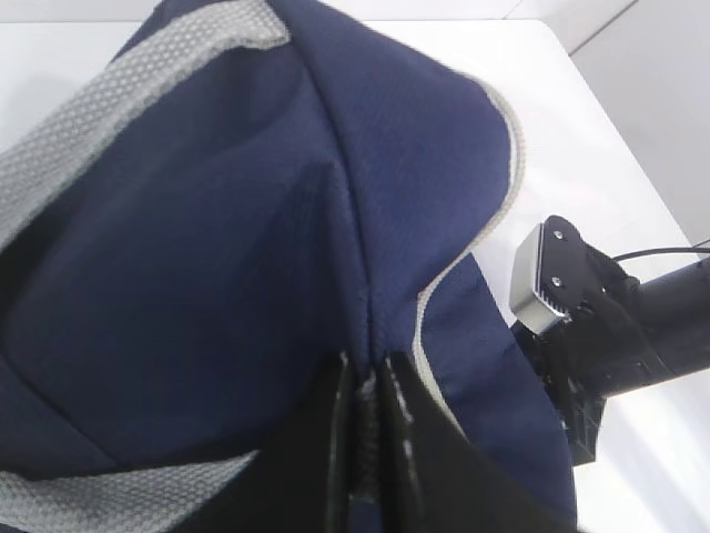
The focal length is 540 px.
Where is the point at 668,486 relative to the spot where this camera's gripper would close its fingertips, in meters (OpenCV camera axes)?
(0.293, 0.190, 0.399)

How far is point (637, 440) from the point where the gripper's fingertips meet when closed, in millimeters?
504

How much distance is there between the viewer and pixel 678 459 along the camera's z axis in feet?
1.790

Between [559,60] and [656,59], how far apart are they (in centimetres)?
15.8

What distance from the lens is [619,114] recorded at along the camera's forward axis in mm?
874

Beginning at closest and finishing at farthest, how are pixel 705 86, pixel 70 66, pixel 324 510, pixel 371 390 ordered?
pixel 324 510 → pixel 371 390 → pixel 70 66 → pixel 705 86

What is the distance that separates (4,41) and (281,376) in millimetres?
376

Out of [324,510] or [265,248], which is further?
[265,248]

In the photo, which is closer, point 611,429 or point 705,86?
point 611,429

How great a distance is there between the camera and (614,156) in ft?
2.485

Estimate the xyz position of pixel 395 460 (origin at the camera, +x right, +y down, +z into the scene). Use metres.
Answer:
(0.006, 0.032, 0.084)

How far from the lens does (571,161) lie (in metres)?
0.687

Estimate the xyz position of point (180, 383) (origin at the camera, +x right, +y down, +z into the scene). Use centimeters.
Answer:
(-3.8, 2.9, 11.8)

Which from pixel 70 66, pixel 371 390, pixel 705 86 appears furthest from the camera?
pixel 705 86

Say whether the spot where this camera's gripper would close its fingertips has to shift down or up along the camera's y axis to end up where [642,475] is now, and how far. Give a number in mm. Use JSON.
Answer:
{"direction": "down", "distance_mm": 173}

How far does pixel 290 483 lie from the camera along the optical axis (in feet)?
0.231

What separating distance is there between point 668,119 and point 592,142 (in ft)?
0.586

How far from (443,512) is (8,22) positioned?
445mm

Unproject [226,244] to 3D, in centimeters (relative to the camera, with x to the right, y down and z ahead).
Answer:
(-2.6, -0.1, 11.2)

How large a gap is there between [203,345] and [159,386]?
14 millimetres

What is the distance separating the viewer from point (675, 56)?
0.803 meters

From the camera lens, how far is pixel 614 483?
48.0 centimetres

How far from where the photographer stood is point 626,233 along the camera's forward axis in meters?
0.683

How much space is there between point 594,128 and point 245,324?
2.487 ft

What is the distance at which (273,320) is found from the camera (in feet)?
0.379

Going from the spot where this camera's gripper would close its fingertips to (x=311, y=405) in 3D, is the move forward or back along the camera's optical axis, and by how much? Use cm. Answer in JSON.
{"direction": "back", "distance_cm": 2.8}

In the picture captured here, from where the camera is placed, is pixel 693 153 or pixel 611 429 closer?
pixel 611 429
